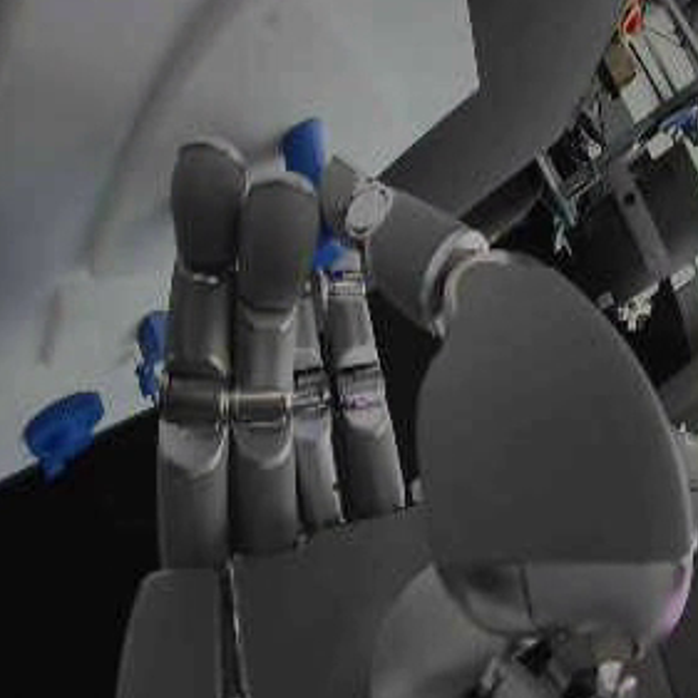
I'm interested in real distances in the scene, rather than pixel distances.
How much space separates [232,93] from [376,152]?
4.38 inches

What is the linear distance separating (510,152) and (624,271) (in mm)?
824

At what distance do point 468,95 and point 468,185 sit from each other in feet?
0.74

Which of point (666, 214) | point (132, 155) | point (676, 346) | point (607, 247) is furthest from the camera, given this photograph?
point (676, 346)

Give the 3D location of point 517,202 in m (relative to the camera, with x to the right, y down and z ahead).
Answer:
(0.638, -0.449, 1.108)

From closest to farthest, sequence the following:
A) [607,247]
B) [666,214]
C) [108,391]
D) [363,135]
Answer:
[363,135], [108,391], [666,214], [607,247]

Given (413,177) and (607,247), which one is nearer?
(413,177)

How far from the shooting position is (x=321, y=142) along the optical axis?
0.387ft

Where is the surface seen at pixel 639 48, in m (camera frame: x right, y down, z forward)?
(2.010, -1.729, 1.365)

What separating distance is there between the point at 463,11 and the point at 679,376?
324.2 centimetres

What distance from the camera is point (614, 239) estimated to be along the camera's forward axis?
2.655 feet

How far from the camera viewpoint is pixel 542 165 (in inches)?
33.47

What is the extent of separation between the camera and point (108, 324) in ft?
0.50

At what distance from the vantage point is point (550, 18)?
13.6 centimetres

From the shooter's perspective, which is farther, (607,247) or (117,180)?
(607,247)

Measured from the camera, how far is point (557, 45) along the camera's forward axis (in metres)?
0.17

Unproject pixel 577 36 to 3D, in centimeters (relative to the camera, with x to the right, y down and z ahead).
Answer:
(16.4, -18.8, 16.4)

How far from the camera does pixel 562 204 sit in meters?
0.87

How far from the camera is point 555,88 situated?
0.24 m

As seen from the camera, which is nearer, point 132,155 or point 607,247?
point 132,155

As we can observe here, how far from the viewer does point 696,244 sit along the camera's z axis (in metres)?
0.62

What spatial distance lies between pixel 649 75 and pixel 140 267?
2866 mm

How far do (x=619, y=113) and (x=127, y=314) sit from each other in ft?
9.39
